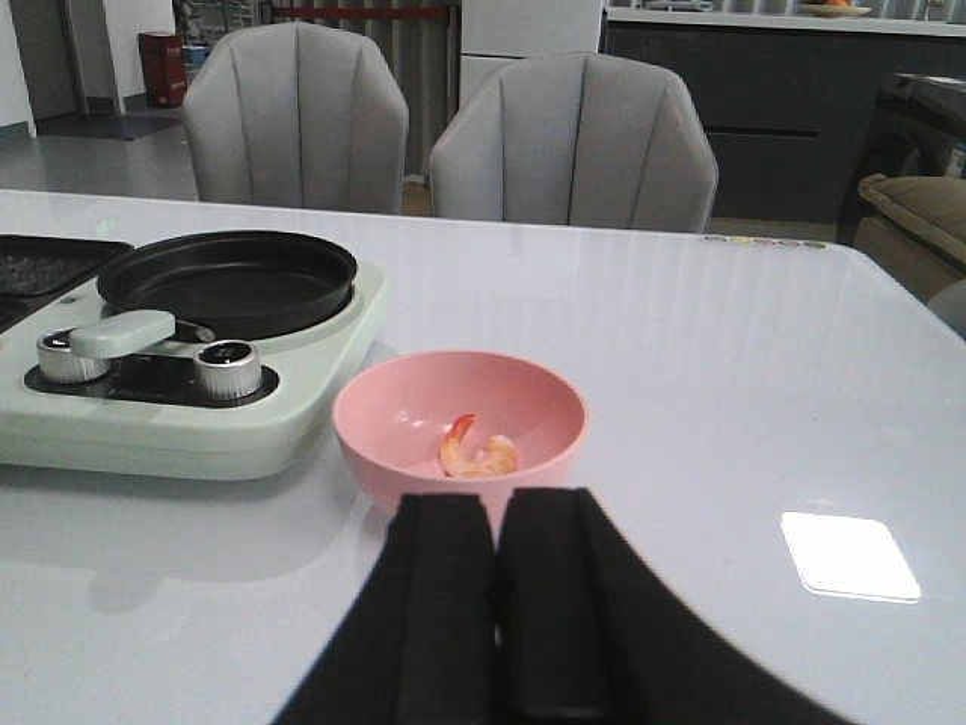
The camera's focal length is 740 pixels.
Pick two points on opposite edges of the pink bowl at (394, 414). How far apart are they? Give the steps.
Actual size ≈ 12.2 cm
Opposite edges: (332, 413), (574, 455)
Size in the image = √((574 - 332)² + (455 - 413)²) = 246 px
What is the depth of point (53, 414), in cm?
37.0
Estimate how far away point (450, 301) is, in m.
0.668
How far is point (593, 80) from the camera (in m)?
1.303
